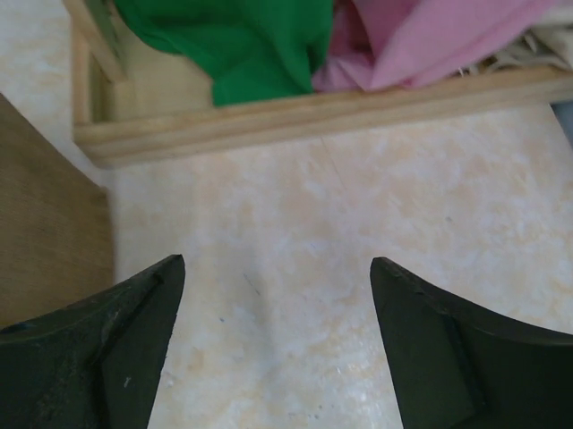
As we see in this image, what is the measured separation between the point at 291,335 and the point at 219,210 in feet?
0.426

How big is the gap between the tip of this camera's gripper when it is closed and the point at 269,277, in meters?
0.166

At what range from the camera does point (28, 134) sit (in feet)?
0.714

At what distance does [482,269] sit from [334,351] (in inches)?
6.38

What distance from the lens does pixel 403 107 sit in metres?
0.342

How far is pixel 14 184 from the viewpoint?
0.190 meters

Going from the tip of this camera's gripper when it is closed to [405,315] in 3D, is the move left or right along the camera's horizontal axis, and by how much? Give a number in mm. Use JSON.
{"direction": "right", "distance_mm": 41}

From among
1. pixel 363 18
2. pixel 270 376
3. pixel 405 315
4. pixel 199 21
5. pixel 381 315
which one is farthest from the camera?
pixel 199 21

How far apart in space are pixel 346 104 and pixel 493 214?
0.610ft

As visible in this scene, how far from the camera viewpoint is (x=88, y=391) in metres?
0.077

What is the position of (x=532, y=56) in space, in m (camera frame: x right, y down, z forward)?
(0.255, -0.167, 0.360)

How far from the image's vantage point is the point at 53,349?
6.5cm

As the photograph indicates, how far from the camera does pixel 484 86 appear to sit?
34.1 centimetres

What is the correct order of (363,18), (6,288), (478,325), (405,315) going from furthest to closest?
(363,18), (6,288), (405,315), (478,325)

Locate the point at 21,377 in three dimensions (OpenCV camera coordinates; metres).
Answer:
(-0.044, 0.026, 0.057)

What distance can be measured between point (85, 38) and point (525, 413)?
1.250 ft

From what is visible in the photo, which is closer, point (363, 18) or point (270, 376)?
point (270, 376)

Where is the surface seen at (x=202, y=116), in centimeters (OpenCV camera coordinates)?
(-7.2, -8.7, 30.1)

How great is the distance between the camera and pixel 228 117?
303 millimetres

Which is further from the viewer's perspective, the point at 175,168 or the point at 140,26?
the point at 140,26

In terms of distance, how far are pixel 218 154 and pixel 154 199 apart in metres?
0.076

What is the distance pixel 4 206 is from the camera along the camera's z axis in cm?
17.7

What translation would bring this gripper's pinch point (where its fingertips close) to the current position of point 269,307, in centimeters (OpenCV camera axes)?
(-1.1, 5.8, 15.5)

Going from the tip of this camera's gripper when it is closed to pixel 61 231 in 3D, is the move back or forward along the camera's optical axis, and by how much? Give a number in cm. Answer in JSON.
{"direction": "forward", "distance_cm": 7.6}

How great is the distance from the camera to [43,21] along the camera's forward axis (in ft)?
1.268

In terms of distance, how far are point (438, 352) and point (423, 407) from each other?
0.85 inches

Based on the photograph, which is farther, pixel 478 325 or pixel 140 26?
pixel 140 26
